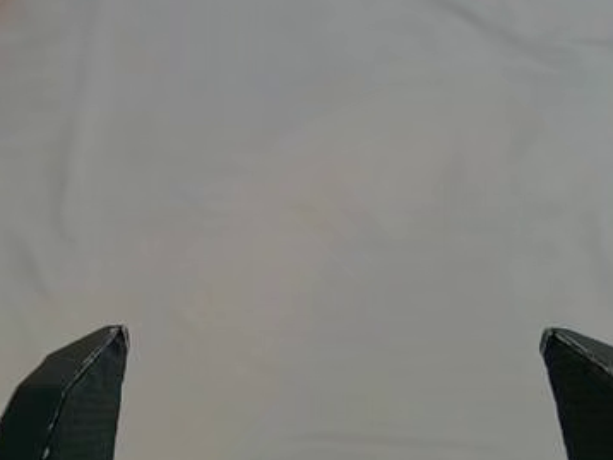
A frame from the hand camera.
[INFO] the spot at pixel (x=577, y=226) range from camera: 31 cm
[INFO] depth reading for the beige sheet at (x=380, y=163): 33 cm
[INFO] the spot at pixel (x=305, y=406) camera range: 24 cm
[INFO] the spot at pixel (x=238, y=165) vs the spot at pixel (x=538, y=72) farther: the spot at pixel (x=538, y=72)
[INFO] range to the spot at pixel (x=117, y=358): 11 cm
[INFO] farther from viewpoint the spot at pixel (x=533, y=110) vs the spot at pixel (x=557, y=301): the spot at pixel (x=533, y=110)
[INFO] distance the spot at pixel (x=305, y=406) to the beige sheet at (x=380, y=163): 13 cm
